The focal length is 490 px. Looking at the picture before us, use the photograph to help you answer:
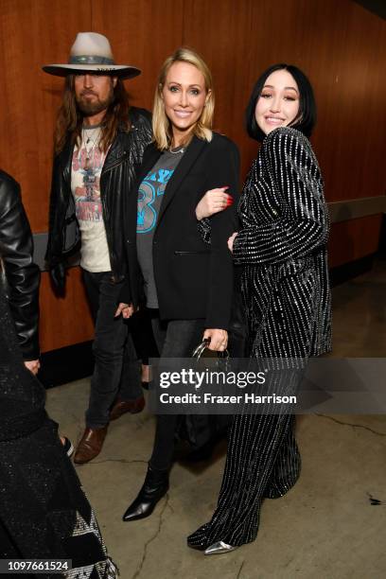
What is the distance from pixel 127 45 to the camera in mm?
2984

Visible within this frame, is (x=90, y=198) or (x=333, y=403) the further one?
(x=333, y=403)

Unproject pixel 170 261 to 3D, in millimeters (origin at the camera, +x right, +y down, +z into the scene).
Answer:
(-85, -107, 1877)

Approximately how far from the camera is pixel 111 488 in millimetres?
2258

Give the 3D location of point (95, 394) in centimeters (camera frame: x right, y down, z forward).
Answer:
(-51, 54, 254)

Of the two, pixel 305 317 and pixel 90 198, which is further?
pixel 90 198

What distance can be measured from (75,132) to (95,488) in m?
1.68

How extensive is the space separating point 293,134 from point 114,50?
1830mm

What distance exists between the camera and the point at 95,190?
237cm

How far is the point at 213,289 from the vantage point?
1824 mm

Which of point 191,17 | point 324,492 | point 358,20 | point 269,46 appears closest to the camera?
point 324,492

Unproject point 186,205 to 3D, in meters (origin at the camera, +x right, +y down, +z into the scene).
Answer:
(-0.02, -0.31, 1.83)

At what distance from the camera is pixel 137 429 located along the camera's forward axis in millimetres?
2740

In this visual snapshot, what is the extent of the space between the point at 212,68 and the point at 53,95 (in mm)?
1327

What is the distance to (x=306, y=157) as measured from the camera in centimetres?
153

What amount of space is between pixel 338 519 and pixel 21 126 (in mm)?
2512

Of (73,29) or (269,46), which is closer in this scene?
(73,29)

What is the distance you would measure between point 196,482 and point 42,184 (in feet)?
6.08

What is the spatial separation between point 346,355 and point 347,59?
303 cm

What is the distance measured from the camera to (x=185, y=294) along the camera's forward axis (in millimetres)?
1896

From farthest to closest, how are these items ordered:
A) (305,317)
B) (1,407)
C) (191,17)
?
(191,17)
(305,317)
(1,407)

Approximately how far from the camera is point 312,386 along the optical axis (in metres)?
3.24

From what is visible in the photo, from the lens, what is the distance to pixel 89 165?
7.72 feet
